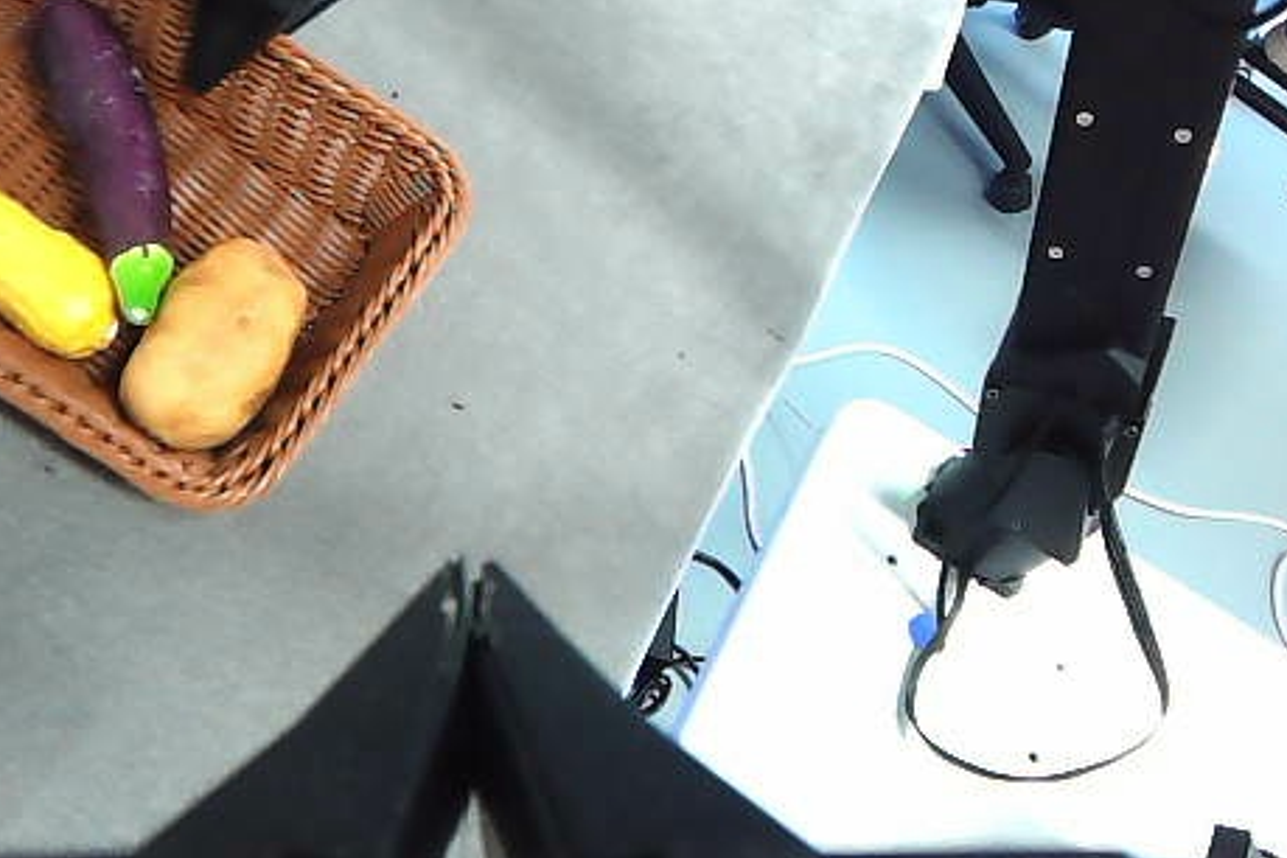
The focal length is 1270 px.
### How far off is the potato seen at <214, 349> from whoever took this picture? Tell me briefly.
I'd estimate 0.509 metres.

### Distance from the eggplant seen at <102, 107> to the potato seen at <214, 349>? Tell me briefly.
My estimate is 0.137 metres.

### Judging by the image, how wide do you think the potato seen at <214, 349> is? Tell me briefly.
Something like 0.054 metres.

